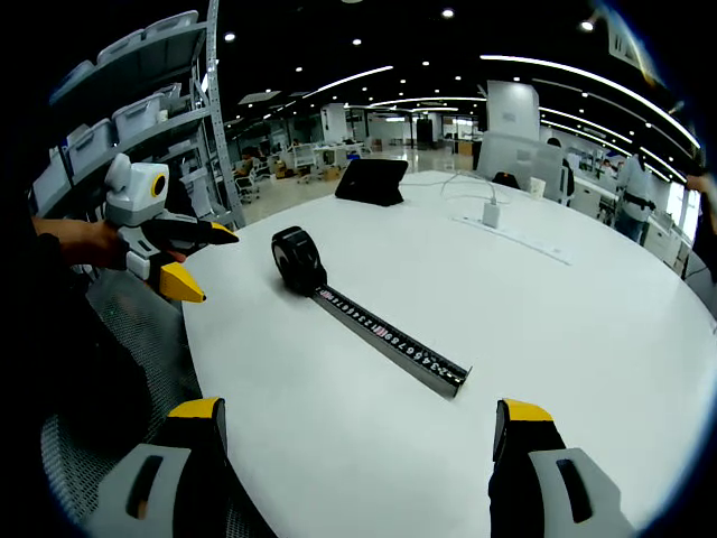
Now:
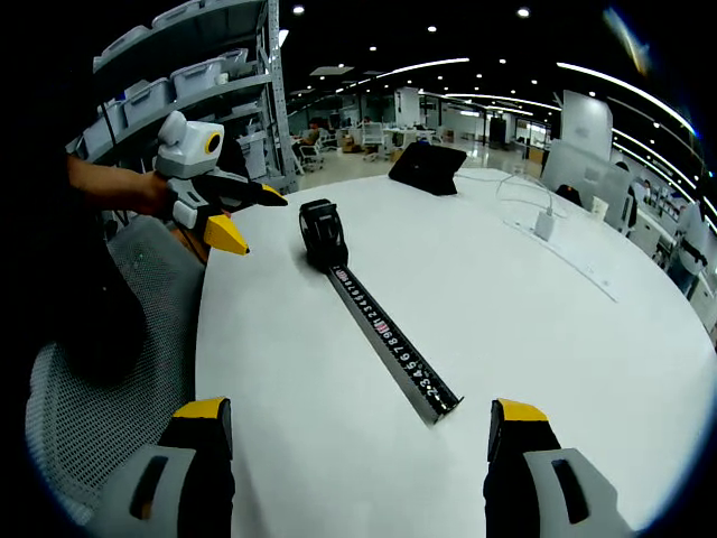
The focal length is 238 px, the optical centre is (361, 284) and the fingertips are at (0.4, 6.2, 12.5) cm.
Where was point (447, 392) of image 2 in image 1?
[455, 368]
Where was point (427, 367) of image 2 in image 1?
[432, 353]
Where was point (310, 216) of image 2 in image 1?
[287, 244]
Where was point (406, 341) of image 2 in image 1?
[406, 337]
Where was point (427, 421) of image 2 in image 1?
[446, 396]
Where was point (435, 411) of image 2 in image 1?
[452, 385]
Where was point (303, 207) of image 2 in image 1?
[275, 237]
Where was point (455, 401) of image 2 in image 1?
[465, 373]
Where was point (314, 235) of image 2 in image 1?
[294, 262]
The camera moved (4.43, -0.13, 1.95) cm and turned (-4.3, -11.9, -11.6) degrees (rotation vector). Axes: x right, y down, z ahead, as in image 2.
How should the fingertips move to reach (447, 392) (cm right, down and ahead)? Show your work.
In image 1: (455, 368)
Lens distortion: significant, but it mostly cancels in the depth
Corrected for the turn = (455, 368) rotated by (4.3, 11.9, 11.6) degrees = (495, 379)
Parallax in x = 495 − 447 = 48 px
Pixels from centre = 495 − 361 = 134 px
Depth = (focal length × move right − pixels from centre × move ahead) ÷ parallax = (238 × 4.43 − 134 × 1.95) ÷ 48 = (1054.34 − 261.3) ÷ 48 = 793.04 ÷ 48 = 16.5 cm
Right of the camera ≈ 6.7 cm
Down from the camera ≈ 8.6 cm
Offset = (right, down, depth) − fingertips = (6.7, 8.6, 16.5) − (0.4, 6.2, 12.5) = (6.3, 2.4, 4.0) cm
Between the fingers? no
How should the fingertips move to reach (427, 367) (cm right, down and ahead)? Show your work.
In image 1: (432, 353)
Lens distortion: small
Corrected for the turn = (432, 353) rotated by (4.3, 11.9, 11.6) degrees = (472, 358)
Parallax in x = 472 − 427 = 45 px
Pixels from centre = 472 − 361 = 111 px
Depth = (focal length × move right − pixels from centre × move ahead) ÷ parallax = (238 × 4.43 − 111 × 1.95) ÷ 45 = (1054.34 − 216.45) ÷ 45 = 837.89 ÷ 45 = 18.6 cm
Right of the camera ≈ 5.5 cm
Down from the camera ≈ 6.9 cm
Offset = (right, down, depth) − fingertips = (5.5, 6.9, 18.6) − (0.4, 6.2, 12.5) = (5.1, 0.7, 6.1) cm
Between the fingers? no
